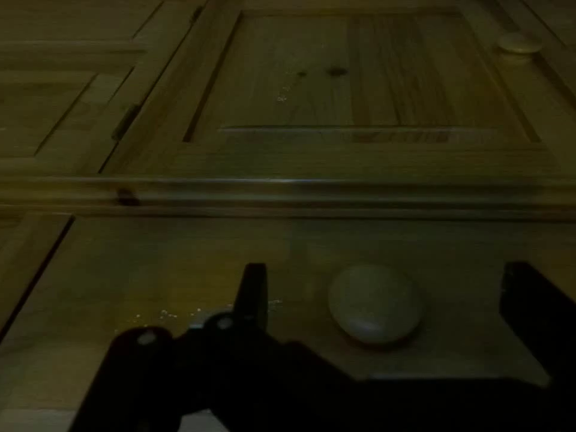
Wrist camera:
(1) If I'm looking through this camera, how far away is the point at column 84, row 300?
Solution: Approx. 9.7 inches.
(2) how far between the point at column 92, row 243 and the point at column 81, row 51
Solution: Approx. 12.4 inches.
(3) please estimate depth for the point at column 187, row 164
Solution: Approx. 13.1 inches.
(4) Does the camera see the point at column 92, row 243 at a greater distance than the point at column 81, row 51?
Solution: No.
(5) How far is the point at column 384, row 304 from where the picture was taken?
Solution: Approx. 8.2 inches.
